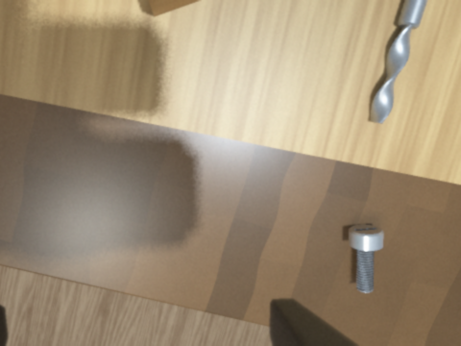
Query: What left/right and up/down correction puts the spot at pixel (440,51) dead ahead of the jaws? Measure in inches.
Result: right by 6.1, up by 3.2
Query: Give the straight-line distance between the bolt and the tool tip. Measure in inches. Just the number.
Result: 6.6
Query: Seen from my wrist camera, is the drill bit above or below my line, and how far? Measure in inches.
Result: up by 3.0
Query: Does the hand's line of travel pass the spot at pixel (284,131) at a distance of 2 inches or less?
Result: no
Query: how far forward along the approach axis is the drill bit relative to the finger tips
Measure in inches. Just the number.
Result: 5.0
Query: hmm, the drill bit... left of my hand or right?
Result: right
Query: How far must the end effector move forward until its tips are level with the spot at pixel (440,51)? Measure in inches. Just the number.
Result: 5.4
